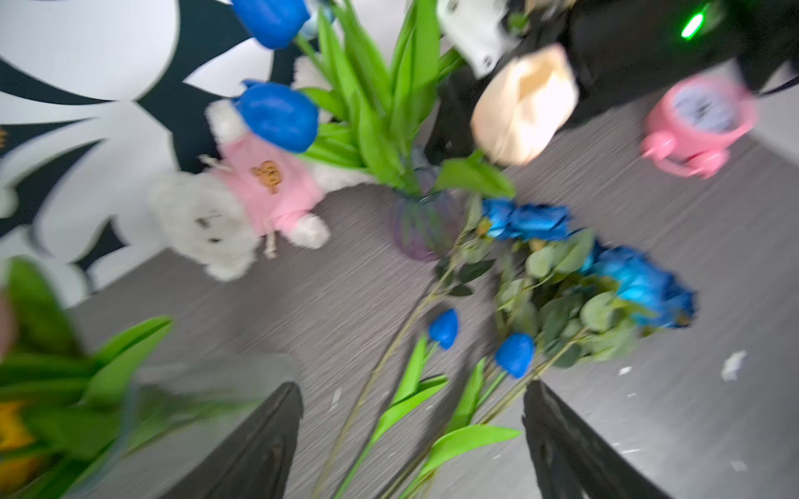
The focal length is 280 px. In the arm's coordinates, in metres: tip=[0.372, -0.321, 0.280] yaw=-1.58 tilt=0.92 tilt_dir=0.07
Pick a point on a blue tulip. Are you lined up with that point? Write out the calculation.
Blue tulip: at (517, 350)
Going straight down, the gripper lands at: (429, 387)
Offset right in the image ≈ 0.094 m
Offset up in the image ≈ 0.033 m
Image right, in the arm's axes = (cos(yaw), sin(yaw)) = (cos(-1.58), sin(-1.58)) = (-0.009, -1.000)
Image up, in the arm's axes = (-sin(yaw), cos(yaw)) = (1.000, -0.009)
Move = offset right * image right + offset up * image up = 0.094 * (-0.009, -1.000) + 0.033 * (1.000, -0.009) = (0.032, -0.094) m
New position = tip + move = (0.372, -0.321) + (0.032, -0.094) = (0.404, -0.415) m
Length of the move = sqrt(0.032^2 + (-0.094)^2) = 0.099 m
Lined up (within 0.02 m)? 0.099 >= 0.02, so no
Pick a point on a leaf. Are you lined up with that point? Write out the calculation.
Leaf: at (472, 437)
Going straight down, the gripper lands at: (429, 387)
Offset right in the image ≈ 0.042 m
Offset up in the image ≈ -0.041 m
Image right, in the arm's axes = (cos(yaw), sin(yaw)) = (cos(-1.58), sin(-1.58)) = (-0.009, -1.000)
Image up, in the arm's axes = (-sin(yaw), cos(yaw)) = (1.000, -0.009)
Move = offset right * image right + offset up * image up = 0.042 * (-0.009, -1.000) + (-0.041) * (1.000, -0.009) = (-0.041, -0.042) m
New position = tip + move = (0.372, -0.321) + (-0.041, -0.042) = (0.331, -0.363) m
Length of the move = sqrt((-0.041)^2 + (-0.042)^2) = 0.059 m
Lined up (within 0.02 m)? 0.059 >= 0.02, so no
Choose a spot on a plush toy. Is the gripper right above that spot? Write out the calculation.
Plush toy: at (259, 191)
Going straight down, the gripper lands at: (429, 387)
Offset right in the image ≈ -0.214 m
Offset up in the image ≈ 0.219 m
Image right, in the arm's axes = (cos(yaw), sin(yaw)) = (cos(-1.58), sin(-1.58)) = (-0.009, -1.000)
Image up, in the arm's axes = (-sin(yaw), cos(yaw)) = (1.000, -0.009)
Move = offset right * image right + offset up * image up = -0.214 * (-0.009, -1.000) + 0.219 * (1.000, -0.009) = (0.221, 0.212) m
New position = tip + move = (0.372, -0.321) + (0.221, 0.212) = (0.593, -0.109) m
Length of the move = sqrt(0.221^2 + 0.212^2) = 0.306 m
Lined up (within 0.02 m)? 0.306 >= 0.02, so no
